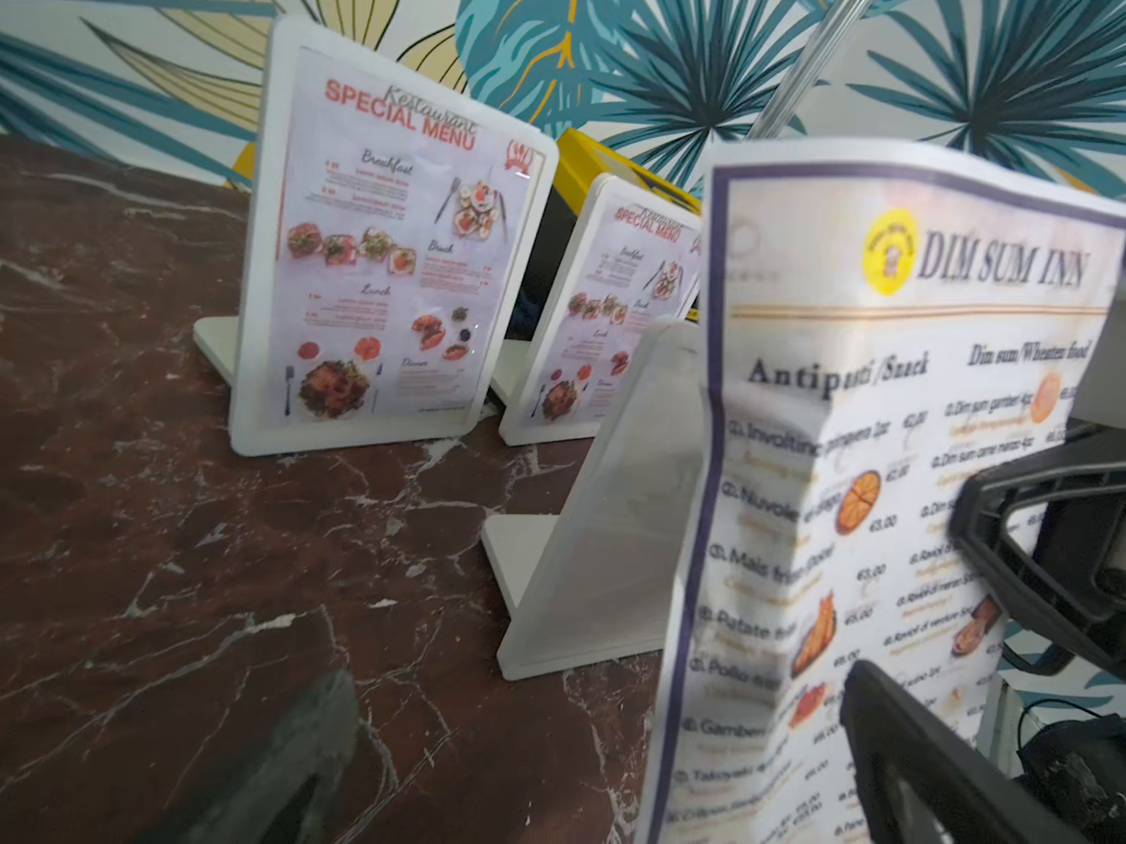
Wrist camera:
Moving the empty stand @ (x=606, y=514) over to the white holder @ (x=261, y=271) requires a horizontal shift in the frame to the left.
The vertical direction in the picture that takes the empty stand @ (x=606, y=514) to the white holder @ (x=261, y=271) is up.
